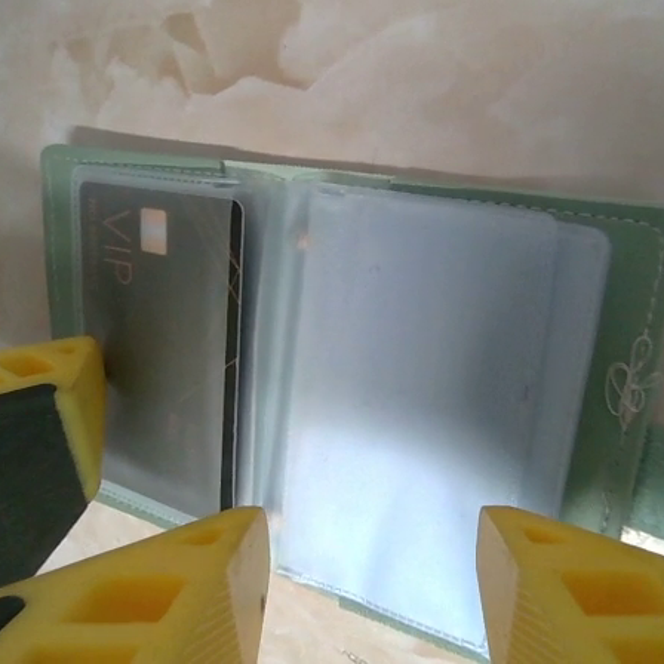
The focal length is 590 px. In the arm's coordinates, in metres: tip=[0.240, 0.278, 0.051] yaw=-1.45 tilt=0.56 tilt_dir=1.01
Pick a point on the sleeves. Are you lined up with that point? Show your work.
Sleeves: at (414, 397)
Where the gripper would land: (451, 454)
Error right in the picture: about -0.010 m
Error up in the picture: about 0.012 m
Picture right, in the arm's axes = (cos(yaw), sin(yaw)) = (cos(-1.45), sin(-1.45)) = (0.121, -0.993)
Picture up, in the arm's axes = (-sin(yaw), cos(yaw)) = (0.993, 0.121)
Move = error right * picture right + error up * picture up = -0.010 * (0.121, -0.993) + 0.012 * (0.993, 0.121) = (0.011, 0.011) m
Goal = tip + move = (0.240, 0.278) + (0.011, 0.011) = (0.251, 0.289) m
Length of the move = sqrt(0.011^2 + 0.011^2) = 0.016 m
Lined up (within 0.02 m)? 0.016 < 0.02, so yes
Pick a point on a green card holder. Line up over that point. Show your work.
Green card holder: at (629, 323)
Where the gripper would land: (451, 454)
Error right in the picture: about 0.035 m
Error up in the picture: about 0.031 m
Picture right, in the arm's axes = (cos(yaw), sin(yaw)) = (cos(-1.45), sin(-1.45)) = (0.121, -0.993)
Picture up, in the arm's axes = (-sin(yaw), cos(yaw)) = (0.993, 0.121)
Move = error right * picture right + error up * picture up = 0.035 * (0.121, -0.993) + 0.031 * (0.993, 0.121) = (0.035, -0.031) m
Goal = tip + move = (0.240, 0.278) + (0.035, -0.031) = (0.275, 0.247) m
Length of the move = sqrt(0.035^2 + (-0.031)^2) = 0.047 m
Lined up to begin with (within 0.02 m)? 0.047 >= 0.02, so no
